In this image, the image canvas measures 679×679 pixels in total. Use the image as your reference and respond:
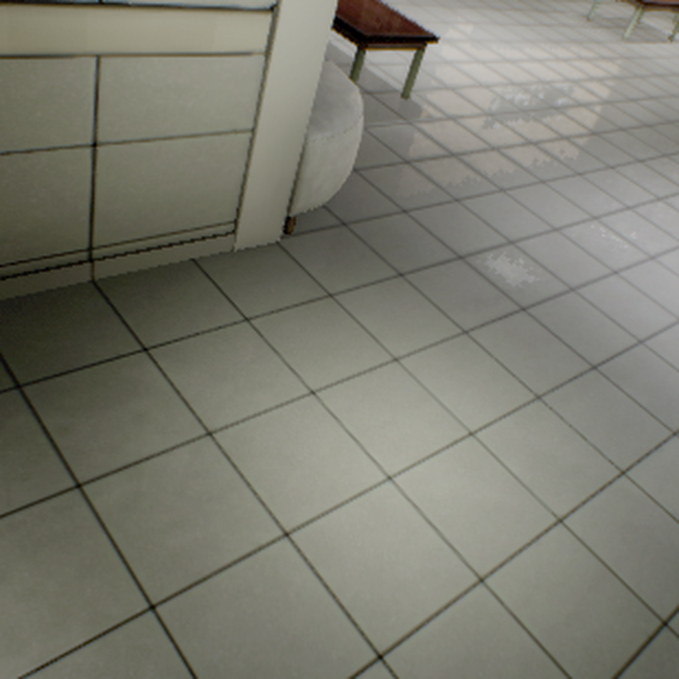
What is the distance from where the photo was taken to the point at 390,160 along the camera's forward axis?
4.84 meters

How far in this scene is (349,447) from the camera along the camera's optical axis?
9.08ft

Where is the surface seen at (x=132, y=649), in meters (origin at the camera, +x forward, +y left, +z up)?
(1.99, 0.58, -0.88)

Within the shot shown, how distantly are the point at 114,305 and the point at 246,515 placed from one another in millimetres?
1171

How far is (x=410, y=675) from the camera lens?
84.0 inches

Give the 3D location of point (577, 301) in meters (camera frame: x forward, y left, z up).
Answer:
(4.07, -1.39, 0.22)

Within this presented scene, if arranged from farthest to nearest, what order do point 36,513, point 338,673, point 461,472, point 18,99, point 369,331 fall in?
point 369,331, point 461,472, point 18,99, point 36,513, point 338,673

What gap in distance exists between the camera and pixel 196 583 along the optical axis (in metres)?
2.18

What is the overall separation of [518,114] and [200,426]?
477 cm

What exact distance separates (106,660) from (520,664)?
4.20 feet

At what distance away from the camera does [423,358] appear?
331 cm

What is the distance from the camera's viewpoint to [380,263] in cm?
383

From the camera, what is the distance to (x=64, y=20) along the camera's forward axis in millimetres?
2305

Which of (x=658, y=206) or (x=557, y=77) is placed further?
(x=557, y=77)

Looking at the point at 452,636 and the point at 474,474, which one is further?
the point at 474,474

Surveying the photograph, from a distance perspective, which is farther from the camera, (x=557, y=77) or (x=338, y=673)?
(x=557, y=77)

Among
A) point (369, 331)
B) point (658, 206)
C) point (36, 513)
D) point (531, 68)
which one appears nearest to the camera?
point (36, 513)

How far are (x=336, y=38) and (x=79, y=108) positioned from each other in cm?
447

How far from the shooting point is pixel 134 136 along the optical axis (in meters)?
2.81

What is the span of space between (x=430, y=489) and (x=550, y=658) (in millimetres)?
716

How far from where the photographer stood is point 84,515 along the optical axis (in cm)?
226

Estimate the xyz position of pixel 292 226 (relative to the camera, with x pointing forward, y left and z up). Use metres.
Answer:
(3.79, 0.25, 0.60)

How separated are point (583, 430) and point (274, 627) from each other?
1767mm
